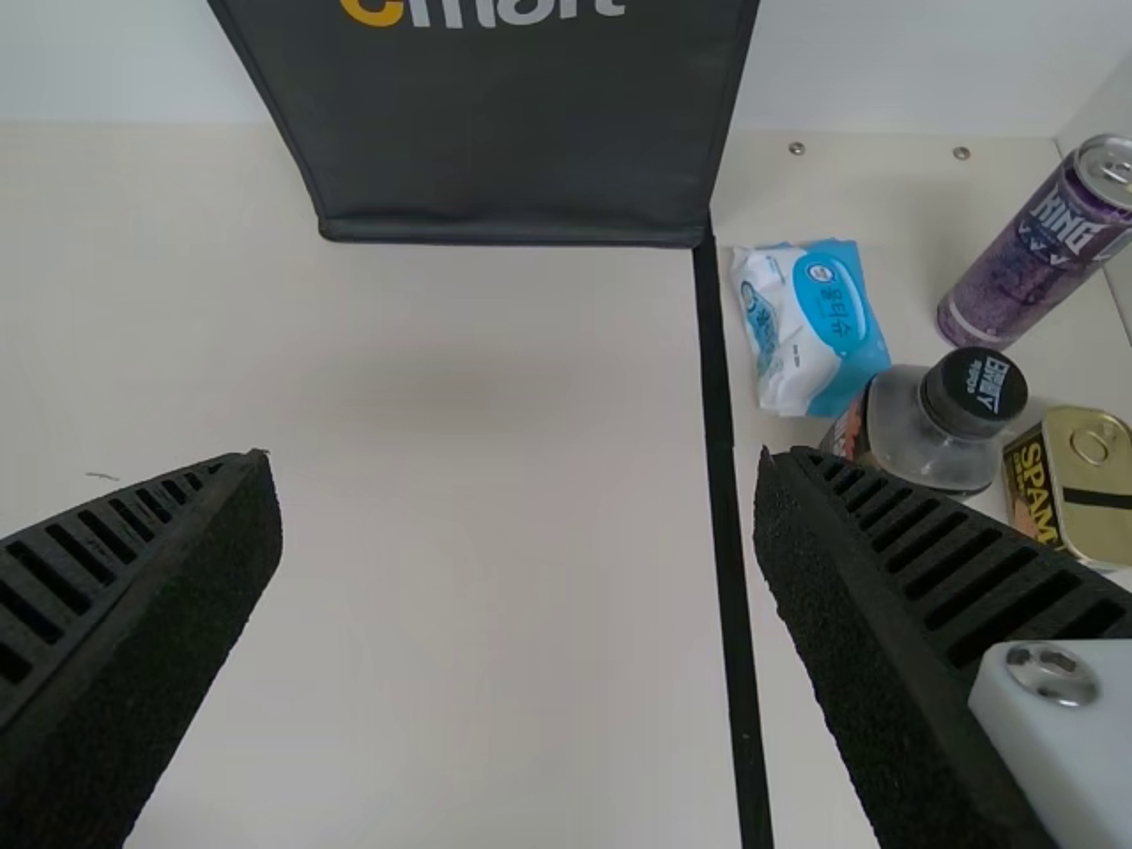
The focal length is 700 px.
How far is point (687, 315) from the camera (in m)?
0.514
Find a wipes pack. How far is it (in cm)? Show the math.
Position in the image: (814, 326)
Edge pixels: (749, 341), (873, 314)
Size in pixels = √((873 − 749)² + (341 − 314)²) = 127 px
Actual size ≈ 8.3 cm
Depth = focal length × actual size ÷ size in pixels = 700 × 8.3 ÷ 127 = 45.7 cm
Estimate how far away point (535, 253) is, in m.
0.534
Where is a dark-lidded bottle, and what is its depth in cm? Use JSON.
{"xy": [929, 427], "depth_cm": 33.4}
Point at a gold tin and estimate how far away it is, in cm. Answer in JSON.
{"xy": [1070, 487], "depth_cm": 41.5}
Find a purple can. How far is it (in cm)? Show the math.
Position in the image: (1044, 248)
Edge pixels: (1014, 218), (1086, 280)
Size in pixels = √((1086 − 1014)² + (280 − 218)²) = 95 px
Actual size ≈ 5.6 cm
Depth = focal length × actual size ÷ size in pixels = 700 × 5.6 ÷ 95 = 41.3 cm
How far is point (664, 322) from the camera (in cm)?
51.1
